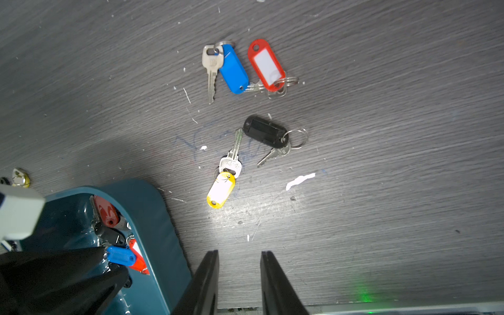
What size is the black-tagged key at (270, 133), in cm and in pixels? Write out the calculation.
Actual span ≈ 4.7 cm
Opposite edges: (245, 122), (286, 141)
Apparent span = sqrt((286 - 245)^2 + (141 - 122)^2) = 45 px
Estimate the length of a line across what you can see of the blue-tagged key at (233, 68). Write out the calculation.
Actual span ≈ 2.1 cm
Opposite edges: (222, 74), (241, 64)
Apparent span = sqrt((241 - 222)^2 + (74 - 64)^2) = 21 px
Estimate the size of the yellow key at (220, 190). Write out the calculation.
Actual span ≈ 4.9 cm
Opposite edges: (211, 207), (230, 173)
Apparent span = sqrt((230 - 211)^2 + (207 - 173)^2) = 39 px
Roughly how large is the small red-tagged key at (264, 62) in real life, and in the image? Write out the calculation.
Actual span ≈ 4.9 cm
Opposite edges: (253, 41), (279, 88)
Apparent span = sqrt((279 - 253)^2 + (88 - 41)^2) = 54 px
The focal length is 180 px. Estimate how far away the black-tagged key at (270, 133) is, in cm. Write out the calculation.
Depth = focal length * actual span / apparent span = 180 * 4.7 / 45 = 18.8 cm
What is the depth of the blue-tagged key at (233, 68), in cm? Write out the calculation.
Depth = focal length * actual span / apparent span = 180 * 2.1 / 21 = 18.0 cm
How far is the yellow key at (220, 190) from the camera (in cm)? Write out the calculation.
Depth = focal length * actual span / apparent span = 180 * 4.9 / 39 = 22.6 cm
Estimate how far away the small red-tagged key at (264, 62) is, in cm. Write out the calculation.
Depth = focal length * actual span / apparent span = 180 * 4.9 / 54 = 16.3 cm
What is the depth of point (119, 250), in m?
0.233
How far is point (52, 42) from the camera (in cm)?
21.7
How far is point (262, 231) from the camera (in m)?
0.213
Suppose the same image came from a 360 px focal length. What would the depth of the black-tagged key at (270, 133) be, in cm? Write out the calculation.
Depth = focal length * actual span / apparent span = 360 * 4.7 / 45 = 37.6 cm
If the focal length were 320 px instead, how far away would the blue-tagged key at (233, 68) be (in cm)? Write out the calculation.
Depth = focal length * actual span / apparent span = 320 * 2.1 / 21 = 32.0 cm
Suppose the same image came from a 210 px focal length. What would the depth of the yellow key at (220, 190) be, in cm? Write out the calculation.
Depth = focal length * actual span / apparent span = 210 * 4.9 / 39 = 26.4 cm
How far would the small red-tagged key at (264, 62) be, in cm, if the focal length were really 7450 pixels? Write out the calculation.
Depth = focal length * actual span / apparent span = 7450 * 4.9 / 54 = 676.0 cm
